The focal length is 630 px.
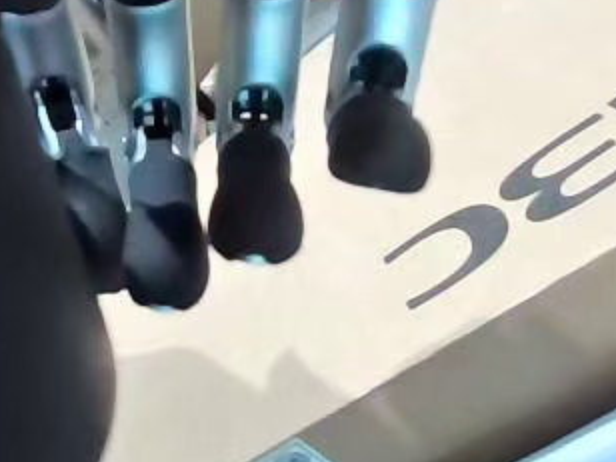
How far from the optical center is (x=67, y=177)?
0.095 metres

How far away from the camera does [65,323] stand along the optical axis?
2.49 inches

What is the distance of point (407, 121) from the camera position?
11.4cm

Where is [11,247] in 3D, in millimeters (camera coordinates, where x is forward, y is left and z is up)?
(56, 28, -2)

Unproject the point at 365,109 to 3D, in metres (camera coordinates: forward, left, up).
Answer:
(0.113, -0.009, 0.021)

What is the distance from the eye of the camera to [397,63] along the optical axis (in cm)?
11.3

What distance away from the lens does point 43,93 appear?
98 millimetres

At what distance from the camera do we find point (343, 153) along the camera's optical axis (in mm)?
114

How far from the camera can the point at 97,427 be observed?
0.070 m

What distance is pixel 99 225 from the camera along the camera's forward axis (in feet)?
0.314

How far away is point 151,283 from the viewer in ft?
0.324
